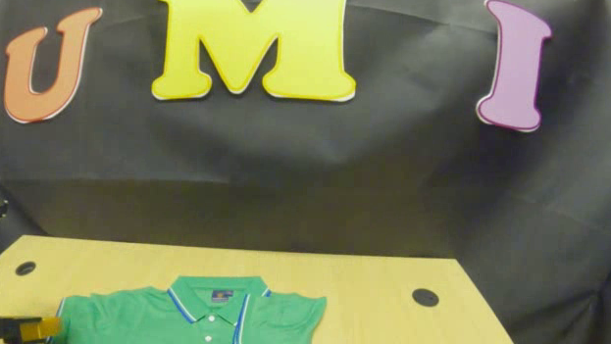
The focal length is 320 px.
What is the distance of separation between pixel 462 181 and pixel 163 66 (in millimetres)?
595

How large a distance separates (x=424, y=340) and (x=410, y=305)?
9.5 centimetres

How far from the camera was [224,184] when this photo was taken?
560 mm

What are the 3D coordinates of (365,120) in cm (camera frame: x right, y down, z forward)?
(10.0, -10.2, 51.9)

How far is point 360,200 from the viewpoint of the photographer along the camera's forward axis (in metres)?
0.58

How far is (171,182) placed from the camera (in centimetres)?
55.4

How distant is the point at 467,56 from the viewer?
1.499 ft

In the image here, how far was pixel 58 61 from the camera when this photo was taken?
47.7 cm

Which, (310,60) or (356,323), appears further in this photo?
(310,60)

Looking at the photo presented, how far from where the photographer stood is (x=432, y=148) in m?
0.53

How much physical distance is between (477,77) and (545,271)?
484 millimetres

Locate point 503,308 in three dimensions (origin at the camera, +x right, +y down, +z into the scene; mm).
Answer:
(493, 327, 580)

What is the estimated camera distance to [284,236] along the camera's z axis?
0.62 metres

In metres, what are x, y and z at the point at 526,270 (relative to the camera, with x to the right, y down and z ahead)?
(0.510, 0.209, 0.552)

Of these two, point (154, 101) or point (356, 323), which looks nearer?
point (356, 323)

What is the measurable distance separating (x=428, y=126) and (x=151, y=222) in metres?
0.57

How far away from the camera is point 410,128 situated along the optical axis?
51.7 cm

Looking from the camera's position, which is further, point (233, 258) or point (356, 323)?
point (233, 258)

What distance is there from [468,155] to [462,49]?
0.728 feet

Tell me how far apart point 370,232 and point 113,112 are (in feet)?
1.90

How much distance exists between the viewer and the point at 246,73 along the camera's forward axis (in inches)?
19.69
